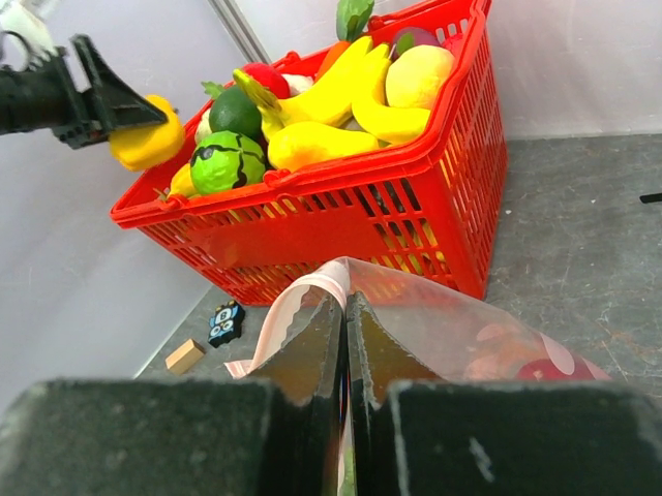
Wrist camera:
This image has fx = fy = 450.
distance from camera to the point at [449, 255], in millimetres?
424 mm
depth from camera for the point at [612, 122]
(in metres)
0.574 m
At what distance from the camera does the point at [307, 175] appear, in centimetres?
37.7 cm
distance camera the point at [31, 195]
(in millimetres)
674 mm
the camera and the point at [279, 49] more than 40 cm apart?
yes
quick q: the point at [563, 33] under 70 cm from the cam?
yes
